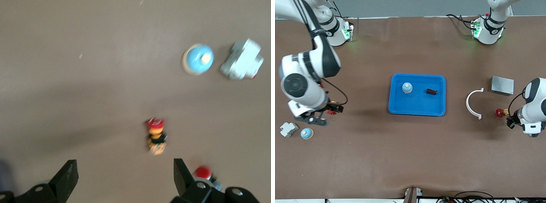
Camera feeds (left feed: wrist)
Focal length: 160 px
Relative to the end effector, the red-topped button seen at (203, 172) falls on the right.
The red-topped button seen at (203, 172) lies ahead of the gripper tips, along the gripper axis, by 0.24 m.
